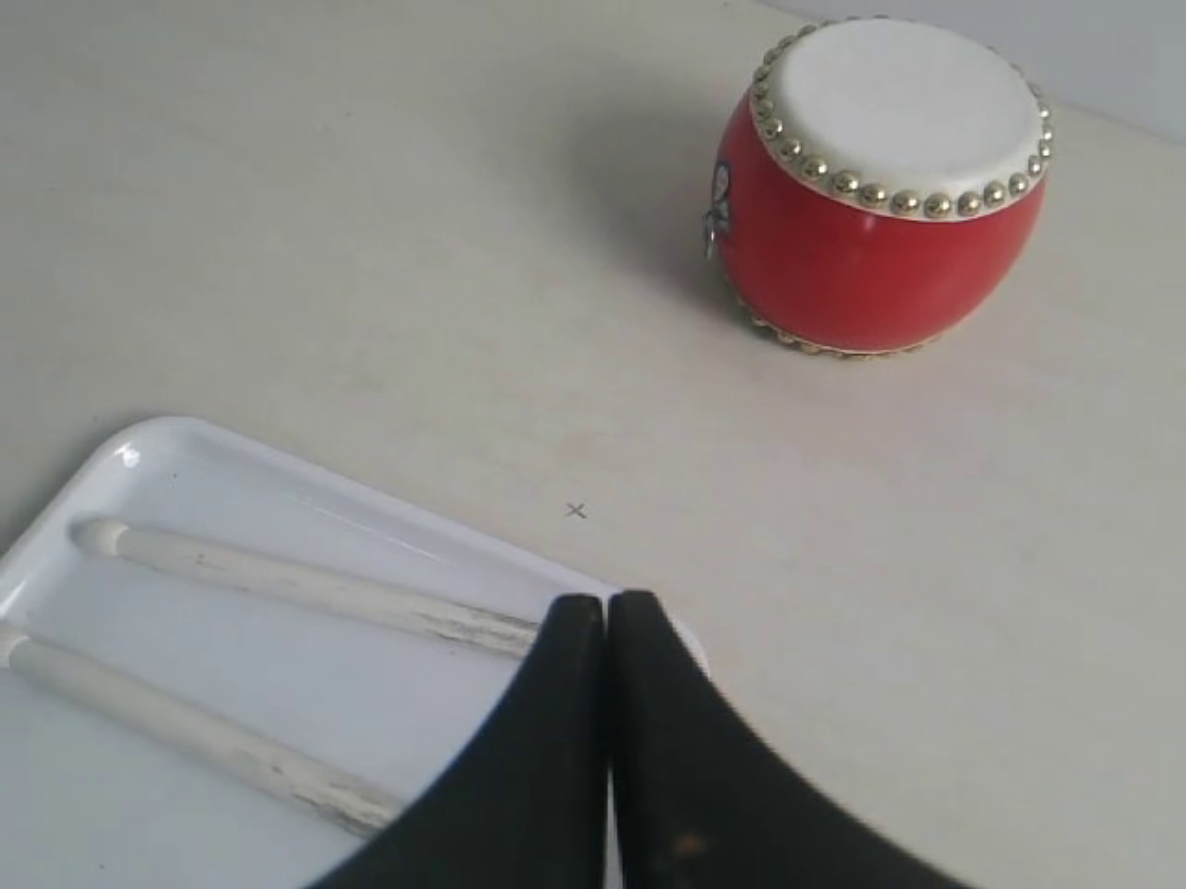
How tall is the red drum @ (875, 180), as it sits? Approximately 0.104m
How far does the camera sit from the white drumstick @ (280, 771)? Approximately 0.314m
